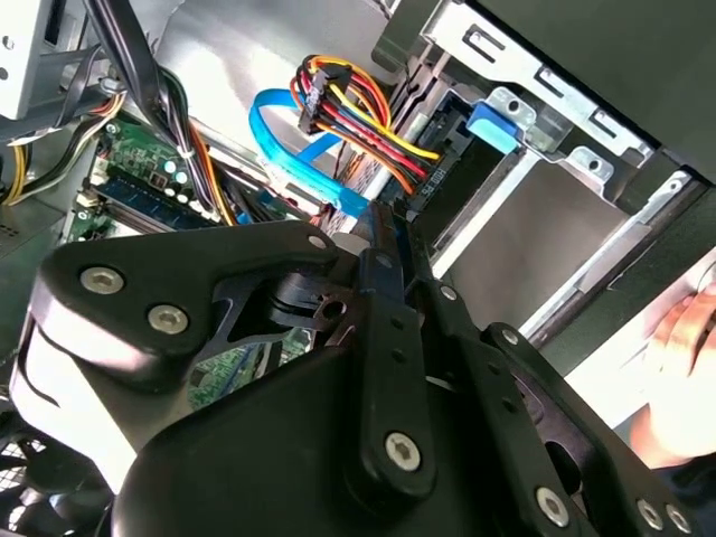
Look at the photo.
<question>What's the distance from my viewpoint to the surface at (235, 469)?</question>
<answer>61 millimetres</answer>
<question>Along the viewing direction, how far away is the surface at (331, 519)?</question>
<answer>60 millimetres</answer>
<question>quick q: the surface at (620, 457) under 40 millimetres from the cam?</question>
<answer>No</answer>
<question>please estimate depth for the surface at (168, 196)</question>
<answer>301 millimetres</answer>
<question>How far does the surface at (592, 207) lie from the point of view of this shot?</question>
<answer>199 millimetres</answer>
